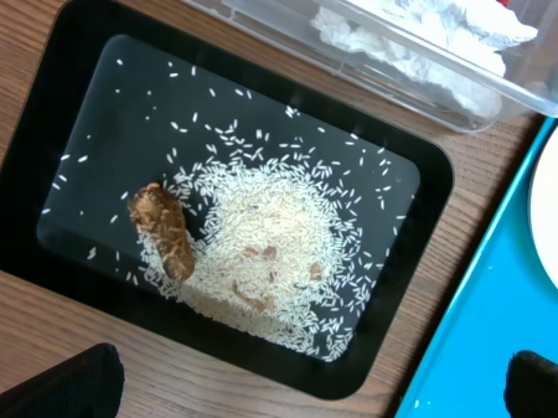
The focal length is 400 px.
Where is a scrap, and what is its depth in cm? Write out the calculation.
Position in the image: (164, 230)
Endpoints: (140, 189), (194, 269)
Size in pixels = sqrt((194 - 140)**2 + (269 - 189)**2) = 97 px
Physical size ~ 6.5 cm
Depth = focal length * physical size / size in pixels = 400 * 6.5 / 97 = 26.8 cm
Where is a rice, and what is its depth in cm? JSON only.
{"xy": [272, 249], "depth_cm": 29.4}
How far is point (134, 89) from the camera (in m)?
0.284
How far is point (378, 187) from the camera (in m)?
0.296
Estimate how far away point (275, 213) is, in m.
0.292
